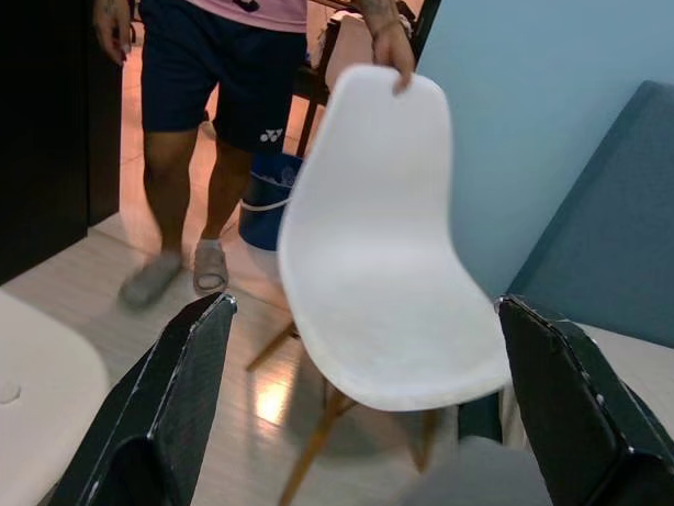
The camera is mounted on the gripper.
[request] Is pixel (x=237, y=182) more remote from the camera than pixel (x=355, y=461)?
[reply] Yes.
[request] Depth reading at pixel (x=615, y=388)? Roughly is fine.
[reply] 74 millimetres.
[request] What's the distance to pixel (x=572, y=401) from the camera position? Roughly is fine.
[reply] 78 millimetres.
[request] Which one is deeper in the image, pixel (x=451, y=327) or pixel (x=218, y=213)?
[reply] Pixel (x=218, y=213).
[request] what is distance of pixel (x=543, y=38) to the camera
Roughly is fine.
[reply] 846 millimetres.
